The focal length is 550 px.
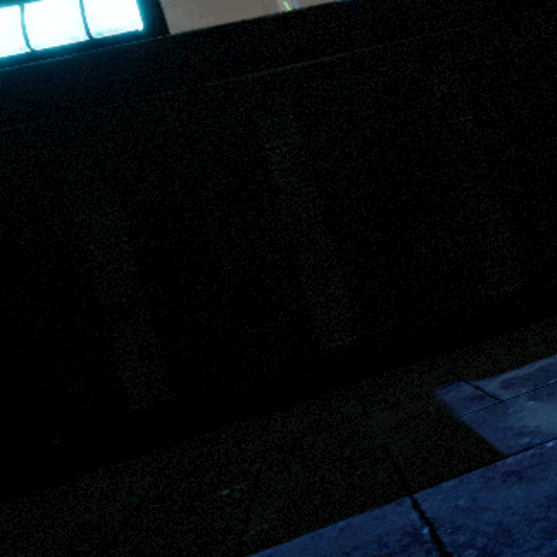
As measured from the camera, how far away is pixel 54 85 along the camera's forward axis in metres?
2.97

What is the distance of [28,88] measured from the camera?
9.75 ft

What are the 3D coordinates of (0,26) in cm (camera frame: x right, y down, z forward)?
(-132, -125, 294)

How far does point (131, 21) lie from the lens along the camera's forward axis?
9.52 feet

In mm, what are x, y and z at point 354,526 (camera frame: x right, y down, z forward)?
(187, 559, 1293)

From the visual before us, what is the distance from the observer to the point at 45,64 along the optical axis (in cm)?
297

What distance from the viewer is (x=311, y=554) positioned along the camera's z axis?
125 centimetres

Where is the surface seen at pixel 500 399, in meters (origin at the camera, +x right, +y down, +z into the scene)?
(0.76, 0.41, 1.78)

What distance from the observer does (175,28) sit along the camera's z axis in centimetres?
5662

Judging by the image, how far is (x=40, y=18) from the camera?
2.93 m

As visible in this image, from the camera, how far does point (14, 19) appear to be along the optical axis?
9.66 feet

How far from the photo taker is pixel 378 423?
2011mm
